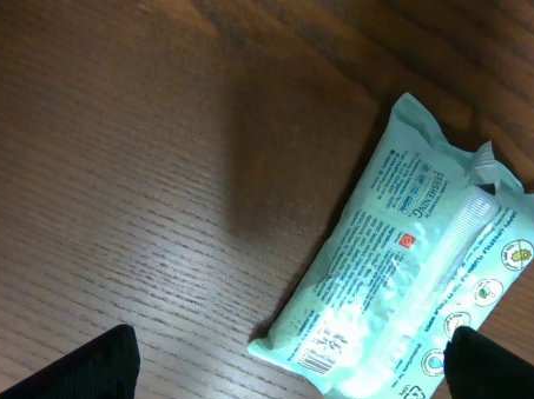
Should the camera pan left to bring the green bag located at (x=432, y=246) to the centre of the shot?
No.

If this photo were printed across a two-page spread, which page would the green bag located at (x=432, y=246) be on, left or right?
Right.

